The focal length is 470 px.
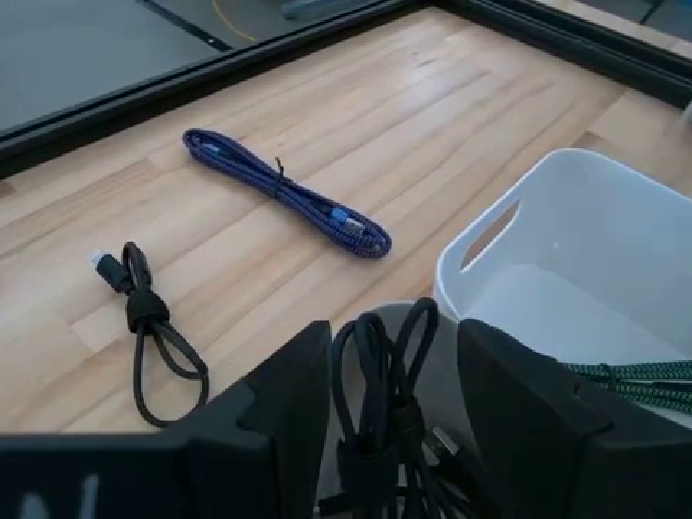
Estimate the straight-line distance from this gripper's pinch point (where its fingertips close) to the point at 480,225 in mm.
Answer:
108

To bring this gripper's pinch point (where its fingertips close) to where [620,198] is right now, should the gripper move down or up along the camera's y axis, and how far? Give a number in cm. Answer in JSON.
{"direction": "up", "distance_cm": 5.1}

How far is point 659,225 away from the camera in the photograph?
8.98 inches

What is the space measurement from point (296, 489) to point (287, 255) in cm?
21.3

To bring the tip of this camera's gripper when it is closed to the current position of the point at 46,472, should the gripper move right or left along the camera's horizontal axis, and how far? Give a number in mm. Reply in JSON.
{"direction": "left", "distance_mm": 35}

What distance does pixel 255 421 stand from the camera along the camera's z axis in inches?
2.43

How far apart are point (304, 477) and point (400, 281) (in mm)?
201

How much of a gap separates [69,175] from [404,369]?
0.269 metres

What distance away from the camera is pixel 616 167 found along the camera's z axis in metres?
0.229

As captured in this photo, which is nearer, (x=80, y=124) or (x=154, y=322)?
(x=154, y=322)

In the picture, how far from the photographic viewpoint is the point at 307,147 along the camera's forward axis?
35.2cm

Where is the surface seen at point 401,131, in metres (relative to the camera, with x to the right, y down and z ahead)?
(0.045, -0.103, 0.376)

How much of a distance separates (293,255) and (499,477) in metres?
0.209

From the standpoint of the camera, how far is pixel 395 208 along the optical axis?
0.315m

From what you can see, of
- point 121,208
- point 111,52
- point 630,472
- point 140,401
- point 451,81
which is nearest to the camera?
point 630,472

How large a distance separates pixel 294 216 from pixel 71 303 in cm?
13.4

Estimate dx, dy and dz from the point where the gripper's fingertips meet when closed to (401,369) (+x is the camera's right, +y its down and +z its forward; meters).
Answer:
(0.007, 0.018, 0.050)

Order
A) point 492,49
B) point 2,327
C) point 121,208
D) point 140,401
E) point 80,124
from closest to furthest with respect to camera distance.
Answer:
1. point 140,401
2. point 2,327
3. point 121,208
4. point 80,124
5. point 492,49

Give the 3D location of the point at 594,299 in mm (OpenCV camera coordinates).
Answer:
(147, 23, 271)

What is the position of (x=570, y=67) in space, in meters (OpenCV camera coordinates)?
(0.236, -0.202, 0.484)

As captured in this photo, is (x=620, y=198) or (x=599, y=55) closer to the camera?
(x=620, y=198)

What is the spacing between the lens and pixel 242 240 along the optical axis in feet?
0.937

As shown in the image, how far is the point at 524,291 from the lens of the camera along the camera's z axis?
27.1 centimetres

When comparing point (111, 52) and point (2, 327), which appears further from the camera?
point (111, 52)

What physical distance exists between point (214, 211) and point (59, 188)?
0.101m

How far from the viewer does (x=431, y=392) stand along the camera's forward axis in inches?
7.09

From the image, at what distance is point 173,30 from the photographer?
2290 millimetres
